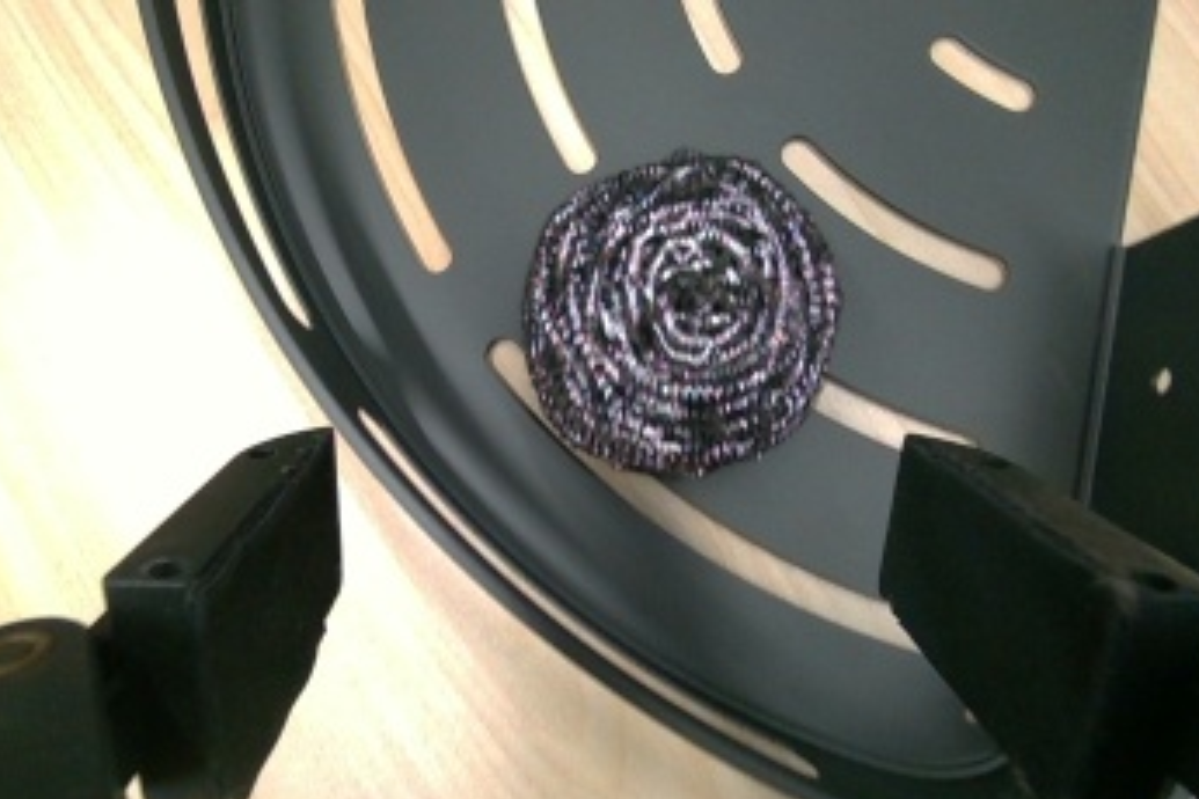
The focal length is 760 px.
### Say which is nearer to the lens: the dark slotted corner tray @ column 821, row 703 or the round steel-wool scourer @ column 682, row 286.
That would be the round steel-wool scourer.

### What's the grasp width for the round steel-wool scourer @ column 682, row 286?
0.058 metres or so.

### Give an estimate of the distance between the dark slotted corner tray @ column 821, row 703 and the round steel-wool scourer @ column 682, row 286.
Close to 0.099 metres.

